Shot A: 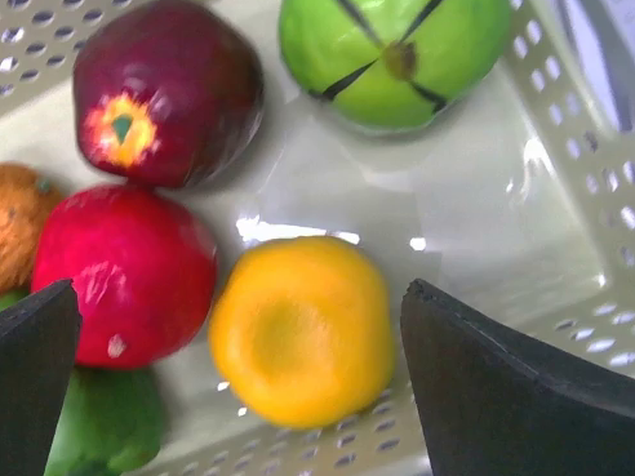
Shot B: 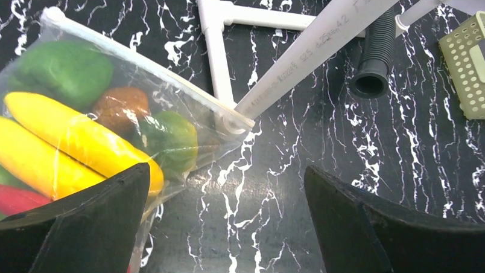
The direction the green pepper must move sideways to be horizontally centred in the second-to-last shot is right.
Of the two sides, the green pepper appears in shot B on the left.
